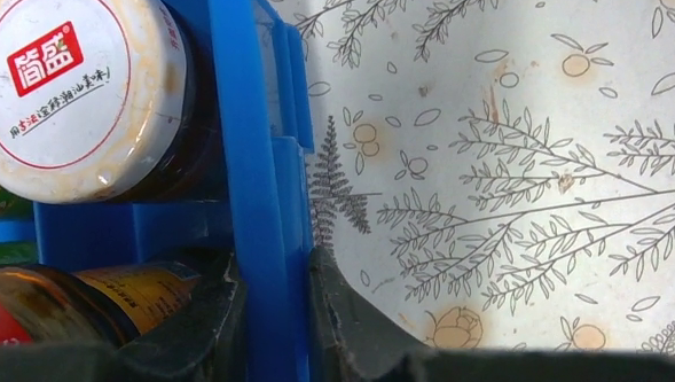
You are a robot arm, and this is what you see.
- How far off is the spot at pixel (513, 205) from whoever took this picture in cm? Format: JSON
- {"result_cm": 19.0}
- How far is the spot at pixel (393, 257) from where the picture was taken in cm? Format: JSON
- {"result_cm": 19.8}
- In this image, which is closer: the spot at pixel (250, 251) or the spot at pixel (593, 172)? Format: JSON
- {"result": "spot at pixel (250, 251)"}
- Say the depth of the spot at pixel (108, 94). In cm, please. Format: JSON
- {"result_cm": 10.5}
- distance camera the spot at pixel (327, 147)
In cm, please. Format: JSON
- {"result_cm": 20.3}
- Find the distance between the spot at pixel (641, 46) and the camera. In cm, please. Format: JSON
- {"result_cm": 18.4}
